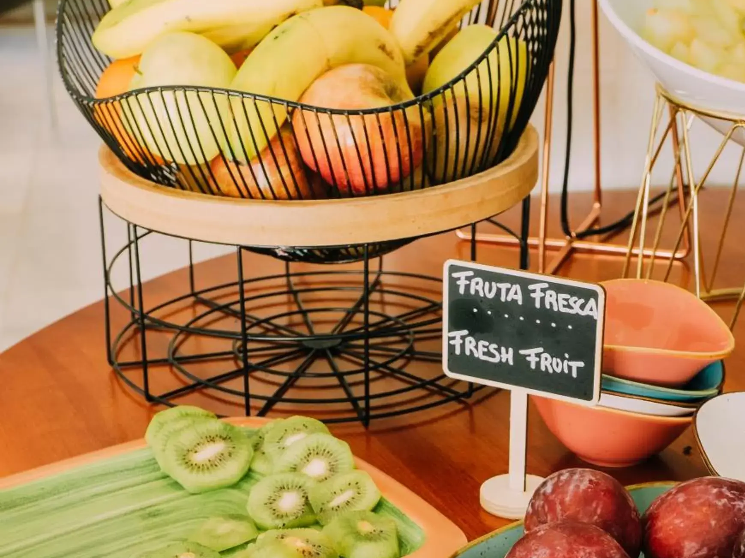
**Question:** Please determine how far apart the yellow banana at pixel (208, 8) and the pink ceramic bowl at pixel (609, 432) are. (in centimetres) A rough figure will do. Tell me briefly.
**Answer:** About 32 cm.

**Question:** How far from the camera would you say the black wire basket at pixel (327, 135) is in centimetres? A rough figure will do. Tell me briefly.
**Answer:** Roughly 103 cm from the viewpoint.

